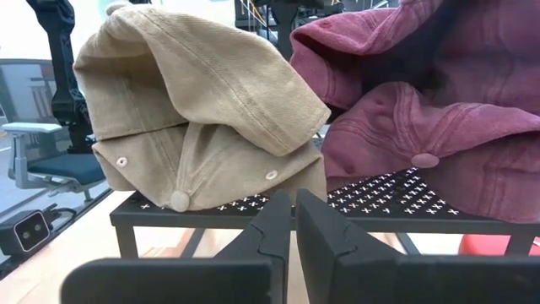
Compute the lateral displacement of the little button at (424, 160) from the center of the fingertips.

right 12 cm

how far do my fingers have to go to hit the tan hat at (208, 115), each way

left 5 cm / up 1 cm / forward 9 cm

Does the maroon hat at (403, 130) lie on the left-hand or right-hand side of the gripper?

right

The maroon hat at (403, 130): still ahead of the fingertips after they advance 30 cm in the direction they face? (yes/no)

no

